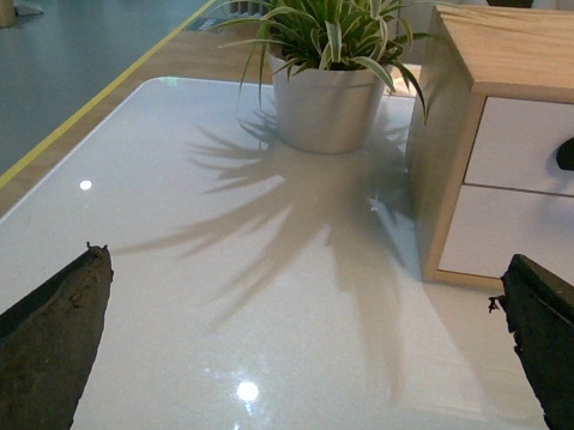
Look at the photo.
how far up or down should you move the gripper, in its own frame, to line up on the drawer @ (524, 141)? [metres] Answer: The gripper should go 0.097 m down.
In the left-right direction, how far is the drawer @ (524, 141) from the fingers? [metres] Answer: Roughly 0.195 m right for the drawer @ (524, 141).
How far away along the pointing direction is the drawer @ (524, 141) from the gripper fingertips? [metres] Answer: Approximately 0.248 m.
